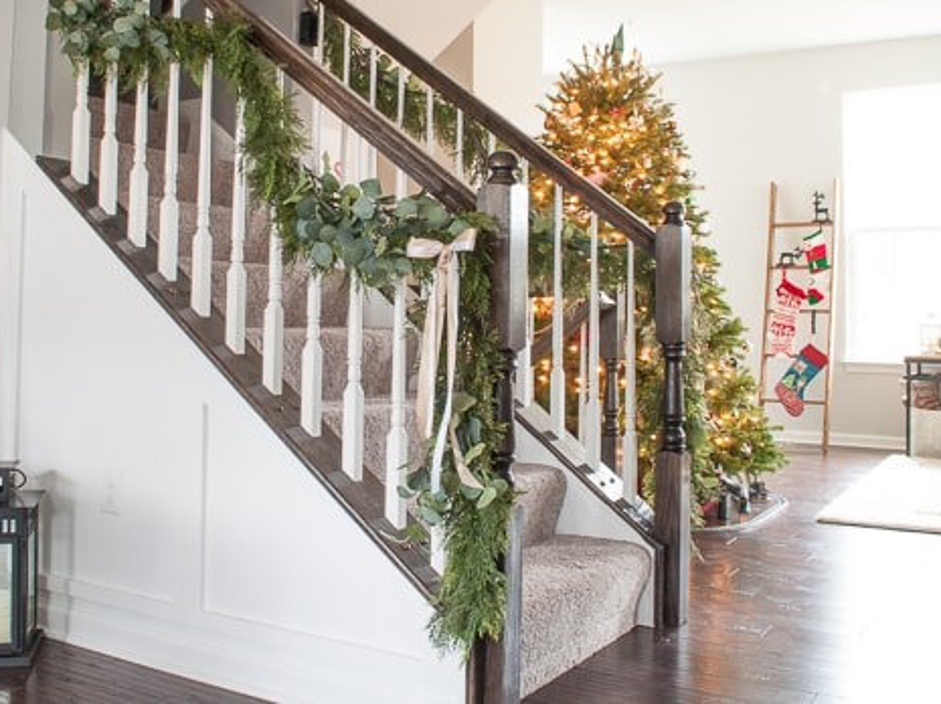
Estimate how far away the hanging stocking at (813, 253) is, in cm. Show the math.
Edges: (811, 232), (821, 271)
Real size ~ 32.1 cm
Size in the image = sqrt((821 - 811)**2 + (271 - 232)**2) = 40 px
Focal length ~ 1060 px
Depth = focal length * real size / size in the image = 1060 * 32.1 / 40 = 850.6 cm
